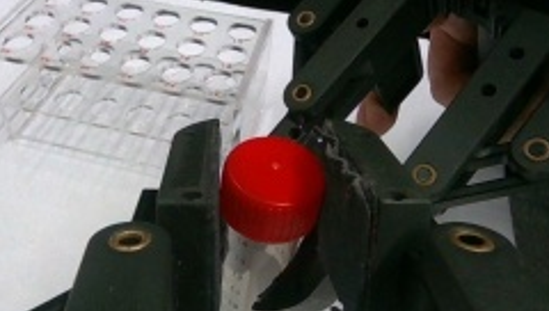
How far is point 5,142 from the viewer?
30.6 centimetres

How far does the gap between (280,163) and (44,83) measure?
0.285 metres

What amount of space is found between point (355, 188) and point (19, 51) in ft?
0.820

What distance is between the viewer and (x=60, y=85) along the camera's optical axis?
1.105ft

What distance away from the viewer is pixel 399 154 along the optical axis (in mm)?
335

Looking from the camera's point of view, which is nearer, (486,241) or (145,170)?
(486,241)

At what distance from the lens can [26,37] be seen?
0.278 metres

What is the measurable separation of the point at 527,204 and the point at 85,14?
3.637 feet

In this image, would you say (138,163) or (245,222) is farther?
(138,163)

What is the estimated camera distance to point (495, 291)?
6.5 cm

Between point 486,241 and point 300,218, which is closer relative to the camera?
point 486,241

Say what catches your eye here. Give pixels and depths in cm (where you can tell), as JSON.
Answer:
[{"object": "red cap", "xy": [273, 188], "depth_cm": 9.7}, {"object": "clear plastic rack", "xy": [129, 67]}]

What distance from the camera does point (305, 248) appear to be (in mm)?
114

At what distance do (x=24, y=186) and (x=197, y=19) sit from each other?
0.146 metres

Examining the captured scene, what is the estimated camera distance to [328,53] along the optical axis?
5.22 inches

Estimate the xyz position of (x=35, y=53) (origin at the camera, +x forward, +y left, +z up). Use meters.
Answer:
(0.266, 0.134, 0.057)

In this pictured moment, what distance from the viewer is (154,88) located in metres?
0.261

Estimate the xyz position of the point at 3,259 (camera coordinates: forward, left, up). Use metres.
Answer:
(0.252, 0.145, -0.056)
